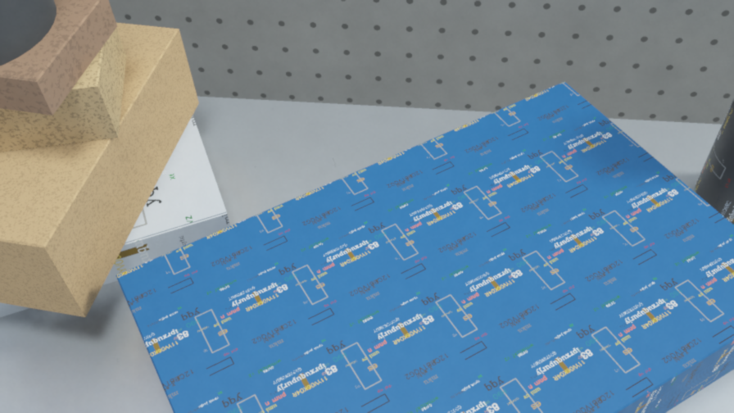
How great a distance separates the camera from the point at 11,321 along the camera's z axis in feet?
1.52

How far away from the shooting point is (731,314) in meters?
0.39

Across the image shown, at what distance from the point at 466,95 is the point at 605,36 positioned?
13.8 cm

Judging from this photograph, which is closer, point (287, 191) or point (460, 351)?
point (460, 351)

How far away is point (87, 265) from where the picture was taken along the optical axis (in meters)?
0.42

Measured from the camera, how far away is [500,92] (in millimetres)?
709

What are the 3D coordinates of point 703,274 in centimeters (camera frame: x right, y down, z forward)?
(18.3, 3.7, 40.2)

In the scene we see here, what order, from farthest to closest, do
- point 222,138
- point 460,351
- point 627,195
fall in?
point 222,138 → point 627,195 → point 460,351

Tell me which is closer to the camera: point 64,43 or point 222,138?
point 64,43

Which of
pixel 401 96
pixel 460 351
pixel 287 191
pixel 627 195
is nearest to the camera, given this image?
pixel 460 351

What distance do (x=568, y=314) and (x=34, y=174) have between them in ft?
0.98

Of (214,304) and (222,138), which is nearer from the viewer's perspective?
(214,304)

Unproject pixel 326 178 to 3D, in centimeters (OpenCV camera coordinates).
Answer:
(-2.9, -2.0, 53.5)

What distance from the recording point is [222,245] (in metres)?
0.43

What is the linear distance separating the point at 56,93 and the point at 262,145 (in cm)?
19.7

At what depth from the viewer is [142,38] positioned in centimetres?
48.8

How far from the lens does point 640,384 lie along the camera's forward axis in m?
0.36

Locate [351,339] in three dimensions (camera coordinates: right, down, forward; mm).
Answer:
(-8, 69, 383)

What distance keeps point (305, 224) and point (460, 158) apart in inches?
4.27

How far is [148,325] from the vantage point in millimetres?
392

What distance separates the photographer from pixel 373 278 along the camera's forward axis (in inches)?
16.06

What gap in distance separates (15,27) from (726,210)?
1.428 ft

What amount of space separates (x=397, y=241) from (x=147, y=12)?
1.303ft
